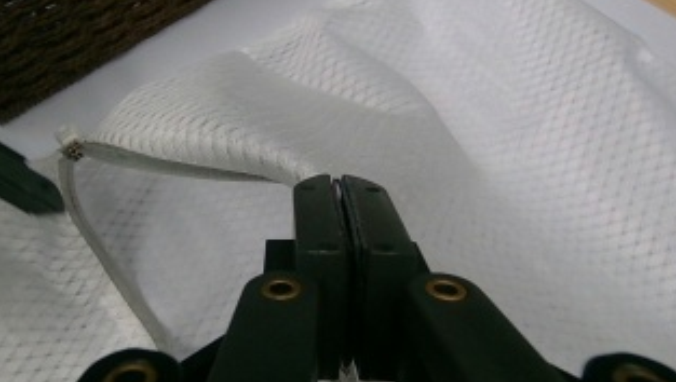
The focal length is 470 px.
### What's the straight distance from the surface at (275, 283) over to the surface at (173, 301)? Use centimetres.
approx. 16 centimetres

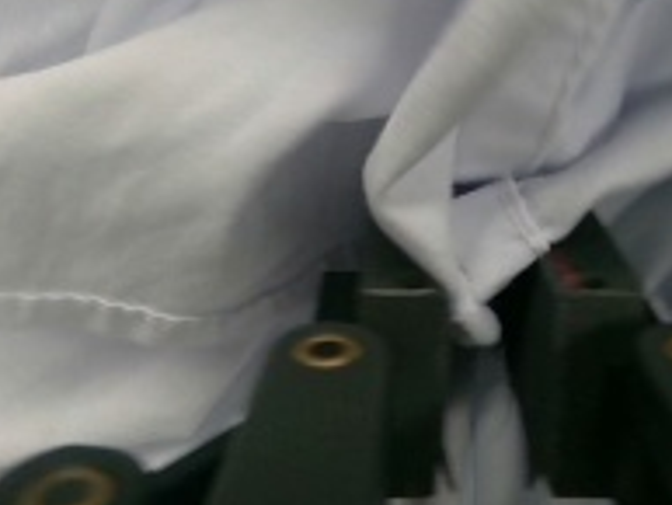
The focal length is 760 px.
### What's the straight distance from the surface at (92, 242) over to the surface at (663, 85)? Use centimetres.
approx. 8 centimetres

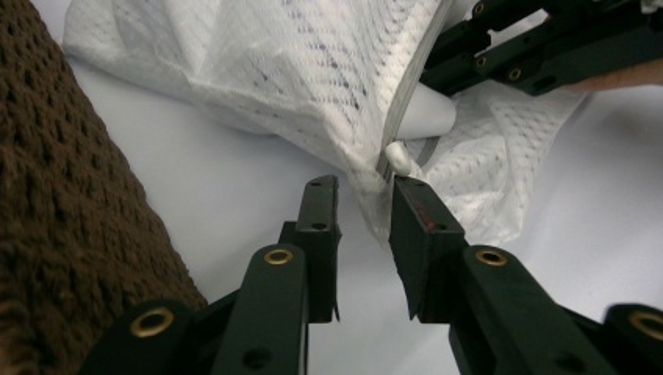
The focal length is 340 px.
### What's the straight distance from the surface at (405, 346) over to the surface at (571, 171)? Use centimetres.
approx. 14 centimetres

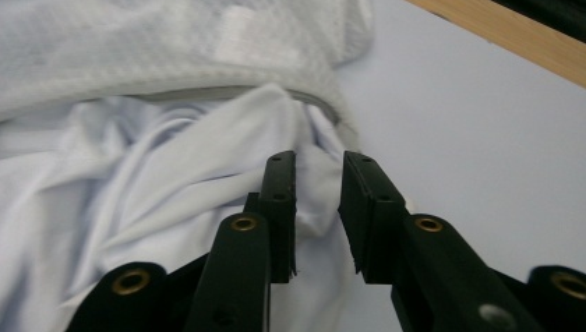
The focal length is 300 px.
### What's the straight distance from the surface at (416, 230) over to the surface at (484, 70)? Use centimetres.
approx. 27 centimetres

